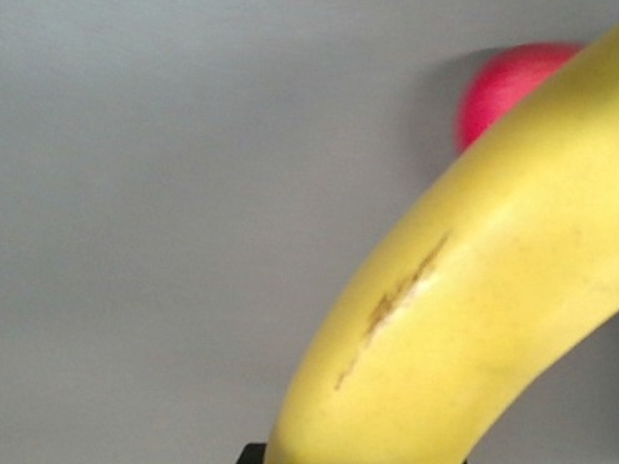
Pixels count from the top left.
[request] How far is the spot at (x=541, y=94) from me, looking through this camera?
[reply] 10.4cm
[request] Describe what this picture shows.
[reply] A yellow banana with a brown scuff mark is seen close up over a plain grey surface, partly covering a rounded pinkish-red object.
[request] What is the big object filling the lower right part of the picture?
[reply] It is a banana.
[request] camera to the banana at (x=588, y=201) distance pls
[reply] 9.3cm
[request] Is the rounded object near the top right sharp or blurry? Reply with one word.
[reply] Blurry
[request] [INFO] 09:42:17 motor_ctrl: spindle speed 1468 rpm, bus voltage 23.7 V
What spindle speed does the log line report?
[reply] 1468 rpm
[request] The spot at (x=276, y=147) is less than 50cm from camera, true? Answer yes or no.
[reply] Yes
